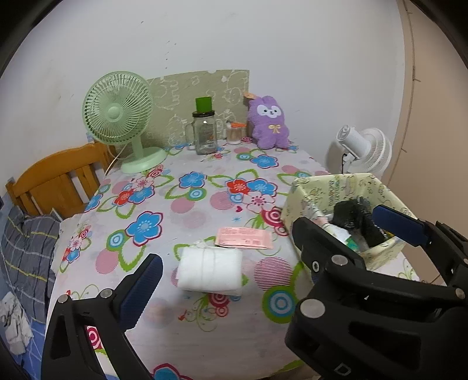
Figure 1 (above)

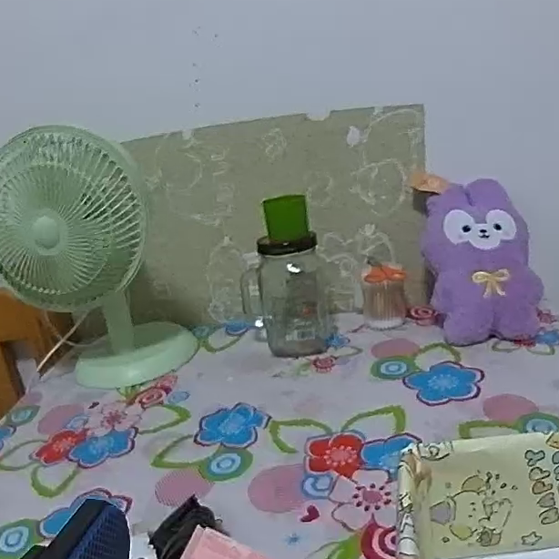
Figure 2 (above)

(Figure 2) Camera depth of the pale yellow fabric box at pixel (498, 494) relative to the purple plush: closer.
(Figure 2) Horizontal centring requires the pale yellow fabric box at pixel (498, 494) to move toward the left.
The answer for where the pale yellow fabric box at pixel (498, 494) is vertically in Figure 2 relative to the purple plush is down.
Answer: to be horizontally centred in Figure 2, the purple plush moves left.
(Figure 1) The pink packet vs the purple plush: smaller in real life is the pink packet.
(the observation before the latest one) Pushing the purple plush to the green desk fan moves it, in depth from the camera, closer
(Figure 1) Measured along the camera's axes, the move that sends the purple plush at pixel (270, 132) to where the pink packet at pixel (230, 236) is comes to 5.0 in left, 11.7 in down and 10.8 in back.
